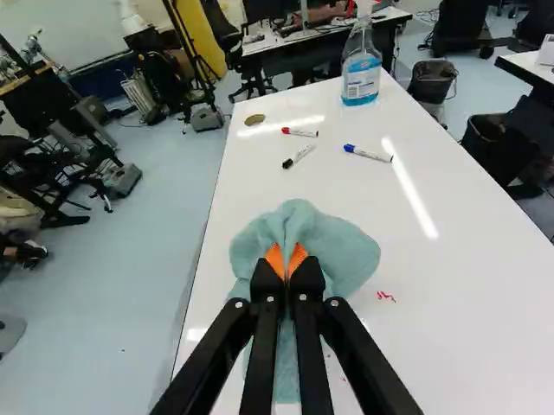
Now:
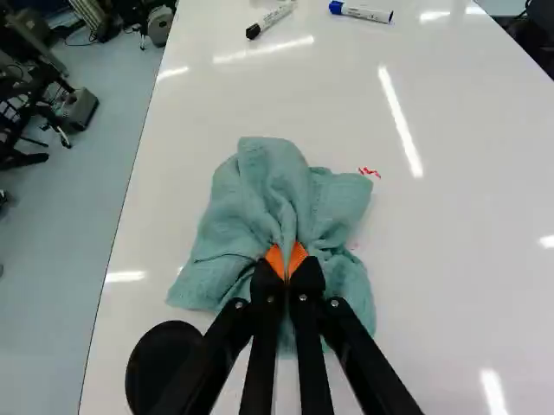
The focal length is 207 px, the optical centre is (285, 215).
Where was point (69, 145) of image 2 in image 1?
[111, 210]
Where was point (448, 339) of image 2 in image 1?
out of view
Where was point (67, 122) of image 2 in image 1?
[111, 190]
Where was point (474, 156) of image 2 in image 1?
[468, 288]
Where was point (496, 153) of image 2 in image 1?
[485, 285]
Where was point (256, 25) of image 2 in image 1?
[290, 159]
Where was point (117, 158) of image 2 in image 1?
[151, 224]
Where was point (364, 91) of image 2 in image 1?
[376, 221]
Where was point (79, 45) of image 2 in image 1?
[130, 126]
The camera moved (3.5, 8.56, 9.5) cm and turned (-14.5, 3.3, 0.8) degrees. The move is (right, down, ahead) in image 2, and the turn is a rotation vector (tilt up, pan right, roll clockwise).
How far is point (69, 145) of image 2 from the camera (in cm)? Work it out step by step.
Match in image 1: (111, 210)
Lens distortion: too large to triangulate
Estimated depth ≈ 162.4 cm
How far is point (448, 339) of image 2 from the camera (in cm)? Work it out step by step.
Match in image 1: out of view, so can't triangulate
Estimated depth ≈ 15.5 cm
